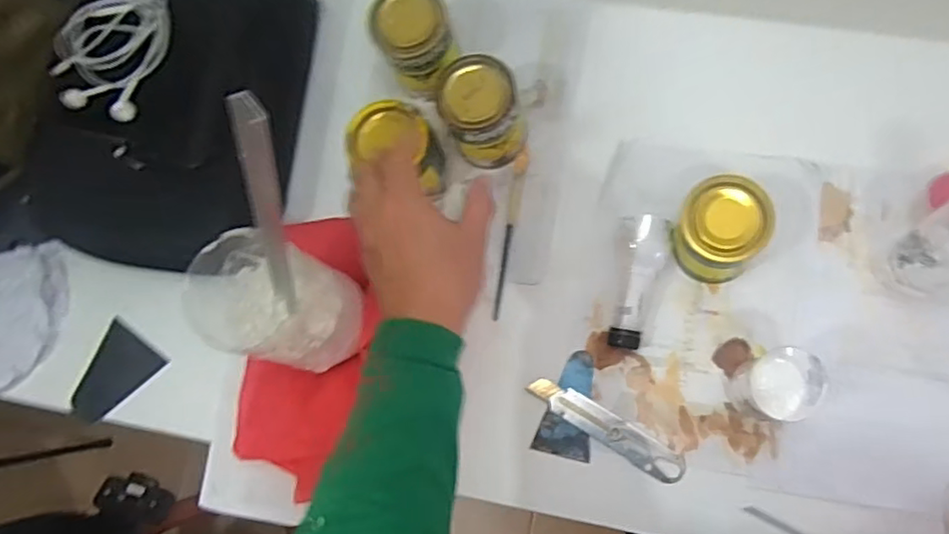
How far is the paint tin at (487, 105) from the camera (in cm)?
57.7
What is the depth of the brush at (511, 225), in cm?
60.2
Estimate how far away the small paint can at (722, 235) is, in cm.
54.1
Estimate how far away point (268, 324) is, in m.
0.464
